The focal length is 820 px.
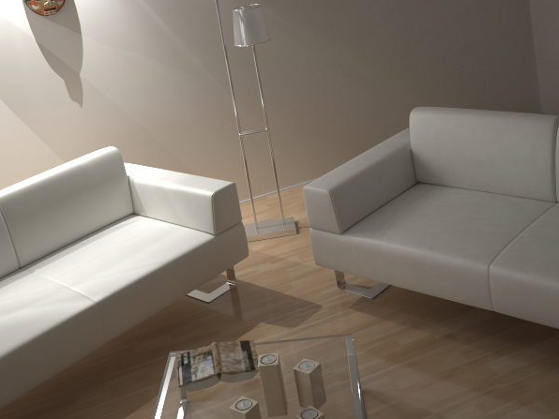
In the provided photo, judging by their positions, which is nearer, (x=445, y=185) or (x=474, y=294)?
(x=474, y=294)

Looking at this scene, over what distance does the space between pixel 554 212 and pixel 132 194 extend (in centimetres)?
202

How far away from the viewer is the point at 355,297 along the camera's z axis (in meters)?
4.01

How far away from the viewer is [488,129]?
381cm

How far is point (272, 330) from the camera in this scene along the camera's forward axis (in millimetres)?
3849

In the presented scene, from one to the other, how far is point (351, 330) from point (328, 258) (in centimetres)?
32

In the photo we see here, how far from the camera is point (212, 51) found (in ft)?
16.2

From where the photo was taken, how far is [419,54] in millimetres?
5536

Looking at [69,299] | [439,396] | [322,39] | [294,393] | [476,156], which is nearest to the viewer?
[294,393]

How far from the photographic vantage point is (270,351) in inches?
127

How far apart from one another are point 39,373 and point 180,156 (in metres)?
2.02

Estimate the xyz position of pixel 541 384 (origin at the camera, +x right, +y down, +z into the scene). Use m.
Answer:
(0.94, 0.61, 3.25)

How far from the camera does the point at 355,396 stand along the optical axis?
2.89 metres

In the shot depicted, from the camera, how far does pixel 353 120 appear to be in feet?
18.0

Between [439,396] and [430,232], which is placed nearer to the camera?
[439,396]

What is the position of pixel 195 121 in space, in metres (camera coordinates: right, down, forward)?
(-0.51, -0.53, 5.04)

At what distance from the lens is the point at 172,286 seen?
12.4 feet

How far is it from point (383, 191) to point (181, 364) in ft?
4.34

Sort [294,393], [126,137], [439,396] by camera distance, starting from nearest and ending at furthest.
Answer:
1. [294,393]
2. [439,396]
3. [126,137]

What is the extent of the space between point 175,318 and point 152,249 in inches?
16.1

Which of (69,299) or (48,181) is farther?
(48,181)

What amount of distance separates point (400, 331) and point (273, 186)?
1.88 meters

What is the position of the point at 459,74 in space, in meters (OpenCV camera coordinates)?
(1.24, -0.92, 5.70)
